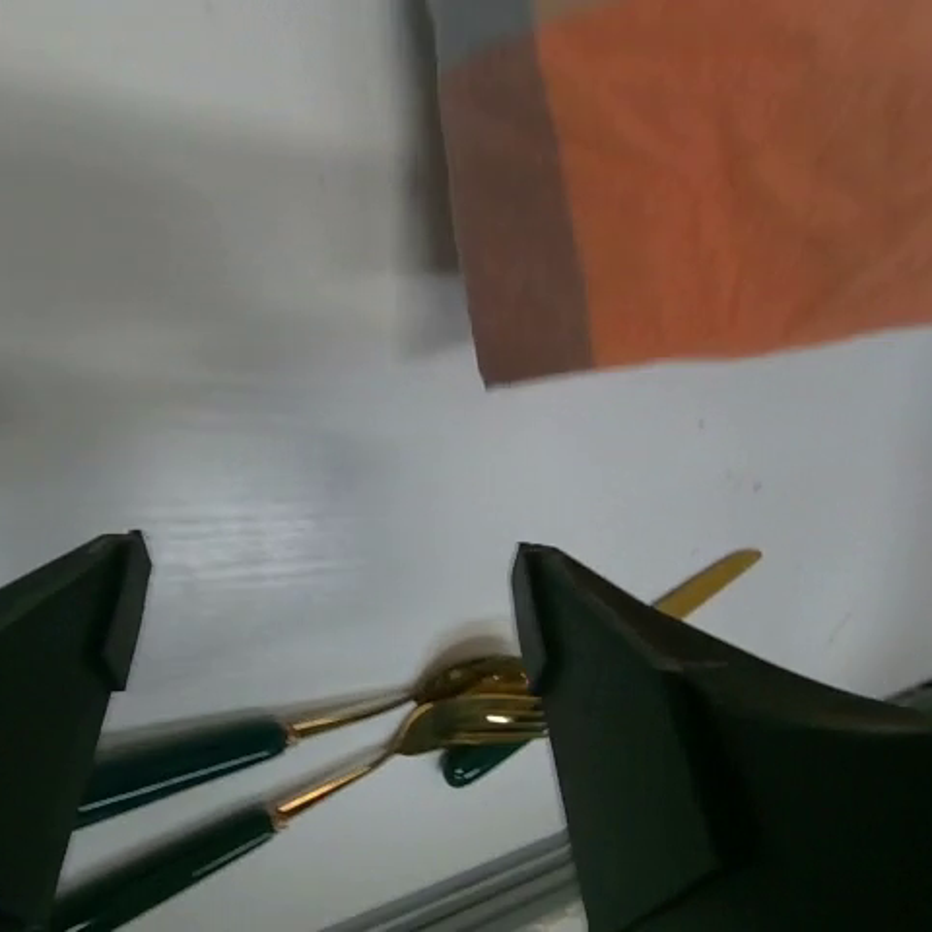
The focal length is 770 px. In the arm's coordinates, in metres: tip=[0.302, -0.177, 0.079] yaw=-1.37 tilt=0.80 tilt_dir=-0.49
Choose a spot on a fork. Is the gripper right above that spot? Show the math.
Fork: at (164, 872)
Spot straight below the gripper: (206, 479)
Error right in the image ≈ -0.019 m
Error up in the image ≈ -0.121 m
Image right, in the arm's axes = (cos(yaw), sin(yaw)) = (cos(-1.37), sin(-1.37)) = (0.199, -0.980)
Image up, in the arm's axes = (-sin(yaw), cos(yaw)) = (0.980, 0.199)
Move = error right · image right + error up · image up = -0.019 · (0.199, -0.980) + (-0.121) · (0.980, 0.199) = (-0.122, -0.005) m
Target = tip + move = (0.302, -0.177) + (-0.122, -0.005) = (0.180, -0.182) m
Distance to move = √((-0.122)² + (-0.005)²) = 0.122 m
Lined up (within 0.02 m)? 0.122 ≥ 0.02, so no
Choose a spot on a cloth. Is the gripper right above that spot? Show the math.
Cloth: at (612, 111)
Spot straight below the gripper: (206, 479)
Error right in the image ≈ 0.062 m
Error up in the image ≈ 0.085 m
Image right, in the arm's axes = (cos(yaw), sin(yaw)) = (cos(-1.37), sin(-1.37)) = (0.199, -0.980)
Image up, in the arm's axes = (-sin(yaw), cos(yaw)) = (0.980, 0.199)
Move = error right · image right + error up · image up = 0.062 · (0.199, -0.980) + 0.085 · (0.980, 0.199) = (0.096, -0.044) m
Target = tip + move = (0.302, -0.177) + (0.096, -0.044) = (0.398, -0.221) m
Distance to move = √(0.096² + (-0.044)²) = 0.106 m
Lined up (within 0.02 m)? 0.106 ≥ 0.02, so no
